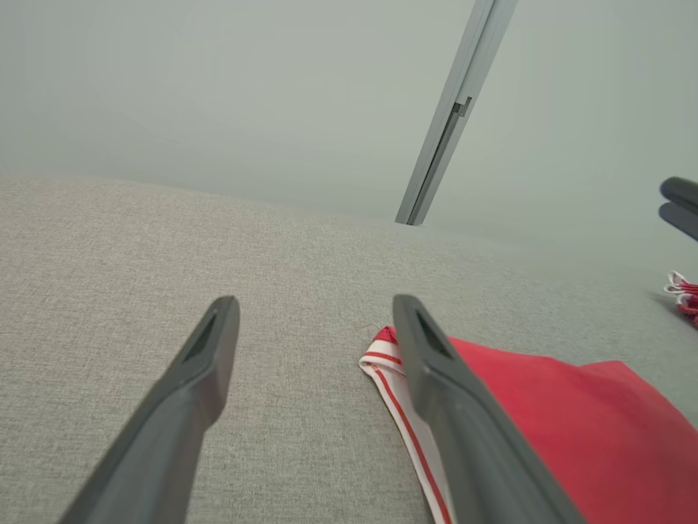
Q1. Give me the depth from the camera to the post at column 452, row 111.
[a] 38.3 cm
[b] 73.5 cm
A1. [b]

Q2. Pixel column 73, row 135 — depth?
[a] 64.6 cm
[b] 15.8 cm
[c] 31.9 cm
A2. [a]

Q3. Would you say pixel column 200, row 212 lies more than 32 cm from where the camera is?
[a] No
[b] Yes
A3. [b]

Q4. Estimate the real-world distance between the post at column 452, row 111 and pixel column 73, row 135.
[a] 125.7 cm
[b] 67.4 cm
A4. [b]

